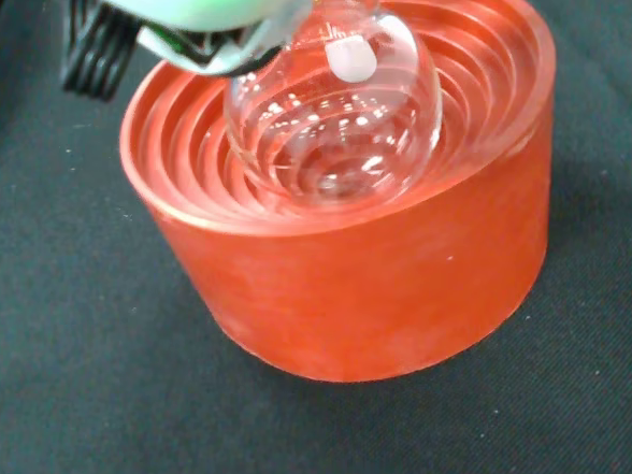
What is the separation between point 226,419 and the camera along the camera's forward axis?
0.487ft

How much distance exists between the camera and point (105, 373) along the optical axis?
166 millimetres

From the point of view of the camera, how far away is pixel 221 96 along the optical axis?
6.68 inches

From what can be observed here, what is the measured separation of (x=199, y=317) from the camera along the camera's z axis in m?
0.17

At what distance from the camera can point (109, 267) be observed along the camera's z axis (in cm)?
19.3

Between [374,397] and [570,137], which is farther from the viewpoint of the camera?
[570,137]

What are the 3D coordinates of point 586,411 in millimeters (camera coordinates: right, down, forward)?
(54, 35, 131)

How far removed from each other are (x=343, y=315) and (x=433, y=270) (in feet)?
0.07

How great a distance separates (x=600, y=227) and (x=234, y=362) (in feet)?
0.31

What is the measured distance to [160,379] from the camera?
0.526ft

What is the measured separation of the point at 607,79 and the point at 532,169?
0.306 ft

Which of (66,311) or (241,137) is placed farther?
(66,311)

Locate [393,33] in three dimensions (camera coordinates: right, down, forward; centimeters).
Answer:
(1.7, -4.4, 14.1)

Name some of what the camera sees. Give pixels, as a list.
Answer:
- clear bulb [334,114]

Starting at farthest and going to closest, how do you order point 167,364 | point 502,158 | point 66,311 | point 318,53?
point 66,311 > point 167,364 > point 318,53 > point 502,158

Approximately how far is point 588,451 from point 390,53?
90 mm

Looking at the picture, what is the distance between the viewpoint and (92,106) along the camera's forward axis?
0.854ft

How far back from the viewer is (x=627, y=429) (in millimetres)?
127
